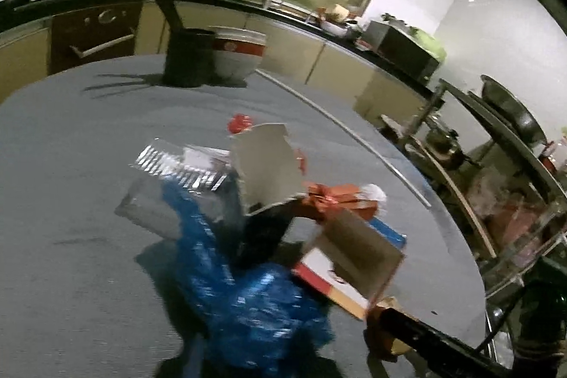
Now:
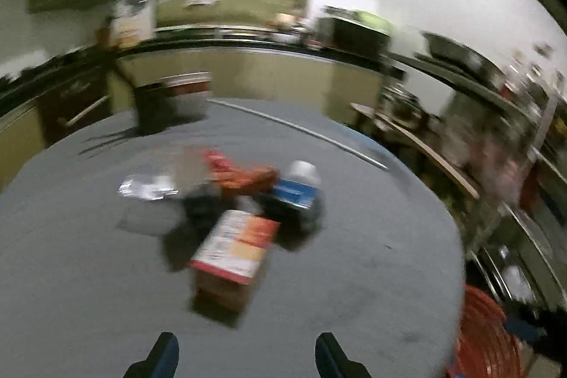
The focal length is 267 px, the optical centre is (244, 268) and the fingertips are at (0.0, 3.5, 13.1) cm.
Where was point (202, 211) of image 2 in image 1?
[266, 234]
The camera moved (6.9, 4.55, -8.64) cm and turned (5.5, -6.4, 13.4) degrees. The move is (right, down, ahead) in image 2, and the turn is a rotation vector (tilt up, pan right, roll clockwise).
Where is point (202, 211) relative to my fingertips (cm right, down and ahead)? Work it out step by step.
In image 1: (266, 234)
Lens distortion: small
With the camera's turn undone = (266, 234) rotated by (-5.5, 6.4, -13.4) degrees = (290, 252)
Shift in x = 290 - 202 = 88 px
Pixels from centre = 290 - 244 = 46 px
Depth = (focal length * move right - pixels from centre * move ahead) / shift = (267 * 6.9 - 46 * (-8.64)) / 88 = (1842.3 - (-397.44)) / 88 = 2239.74 / 88 = 25.5 cm
Right of the camera ~ -4.1 cm
Down from the camera ~ -5.6 cm
Offset = (right, down, depth) - fingertips = (-4.1, -5.6, 25.5) - (0.0, 3.5, 13.1) = (-4.1, -9.1, 12.4) cm
Between the fingers? no
